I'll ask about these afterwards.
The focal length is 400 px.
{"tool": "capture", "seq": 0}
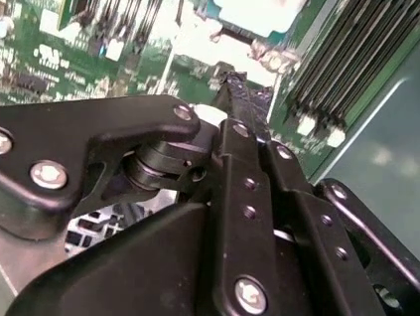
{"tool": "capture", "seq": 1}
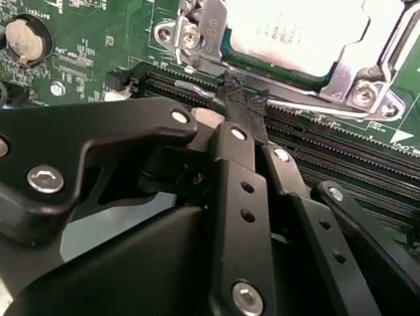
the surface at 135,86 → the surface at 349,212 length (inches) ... 3.9
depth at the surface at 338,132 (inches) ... 6.4
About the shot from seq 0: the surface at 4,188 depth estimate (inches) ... 2.6
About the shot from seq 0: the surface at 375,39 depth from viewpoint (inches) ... 8.2
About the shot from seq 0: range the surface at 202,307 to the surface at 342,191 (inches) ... 2.9
